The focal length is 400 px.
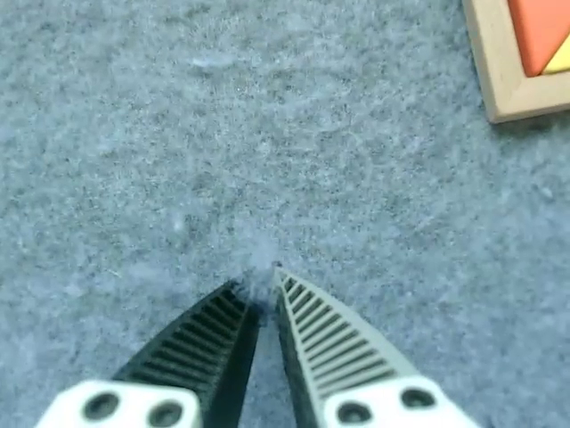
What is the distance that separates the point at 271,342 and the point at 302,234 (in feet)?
0.119

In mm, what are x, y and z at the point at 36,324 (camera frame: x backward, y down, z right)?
(-144, 39, -89)

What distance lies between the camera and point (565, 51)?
0.388 ft

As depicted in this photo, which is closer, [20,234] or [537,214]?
[537,214]

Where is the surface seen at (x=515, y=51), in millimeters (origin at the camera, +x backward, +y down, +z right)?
(-123, -50, 70)

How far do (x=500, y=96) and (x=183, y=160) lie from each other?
0.340ft

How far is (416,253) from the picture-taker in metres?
0.127

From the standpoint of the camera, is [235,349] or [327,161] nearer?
[235,349]

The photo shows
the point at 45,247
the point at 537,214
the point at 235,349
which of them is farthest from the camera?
the point at 45,247

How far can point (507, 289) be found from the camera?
0.123 meters

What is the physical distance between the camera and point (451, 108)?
0.425 feet

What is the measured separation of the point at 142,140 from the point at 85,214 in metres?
0.034

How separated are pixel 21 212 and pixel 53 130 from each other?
3.2 centimetres

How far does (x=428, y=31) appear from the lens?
13.3cm

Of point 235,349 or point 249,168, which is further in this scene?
point 249,168

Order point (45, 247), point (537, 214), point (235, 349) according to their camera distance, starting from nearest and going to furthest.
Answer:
point (235, 349) → point (537, 214) → point (45, 247)

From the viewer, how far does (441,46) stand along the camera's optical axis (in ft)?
0.432

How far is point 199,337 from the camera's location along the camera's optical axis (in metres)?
0.098

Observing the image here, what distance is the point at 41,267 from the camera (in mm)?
146

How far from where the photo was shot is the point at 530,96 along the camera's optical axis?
120 mm

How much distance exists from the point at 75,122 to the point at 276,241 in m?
0.087

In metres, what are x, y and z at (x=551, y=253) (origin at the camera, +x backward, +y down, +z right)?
(-0.122, 0.012, 0.080)

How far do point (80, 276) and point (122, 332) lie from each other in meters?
0.025
